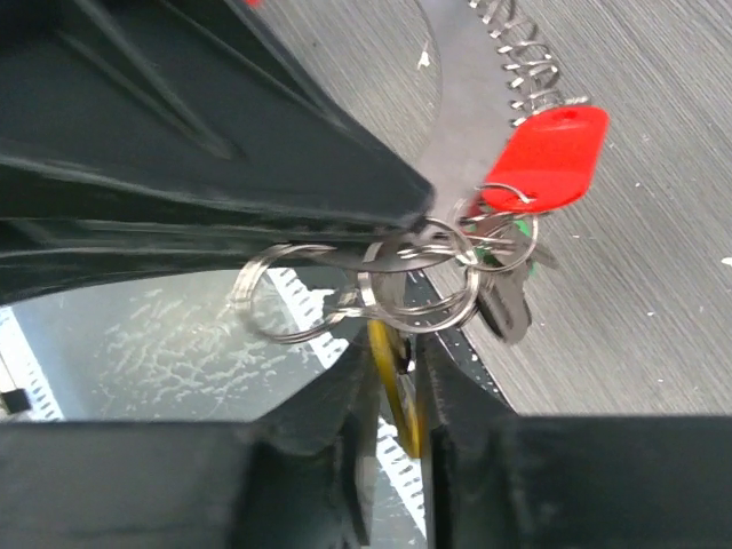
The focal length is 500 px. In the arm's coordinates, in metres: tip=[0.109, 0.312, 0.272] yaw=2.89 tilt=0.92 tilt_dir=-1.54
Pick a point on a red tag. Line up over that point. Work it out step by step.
Red tag: at (547, 159)
Spot straight below the gripper: (512, 302)
Offset right in the image: about 0.045 m
Offset up in the image: about 0.047 m
Image right, in the arm's axes = (cos(yaw), sin(yaw)) = (cos(2.89), sin(2.89)) = (-0.969, 0.249)
Image up, in the arm's axes = (-sin(yaw), cos(yaw)) = (-0.249, -0.969)
Move = offset right * image right + offset up * image up = 0.045 * (-0.969, 0.249) + 0.047 * (-0.249, -0.969) = (-0.055, -0.034) m
Goal = tip + move = (0.109, 0.312) + (-0.055, -0.034) = (0.054, 0.278) m
Distance to move = sqrt((-0.055)^2 + (-0.034)^2) = 0.065 m
Lined up before the move (within 0.02 m)? 0.065 >= 0.02, so no
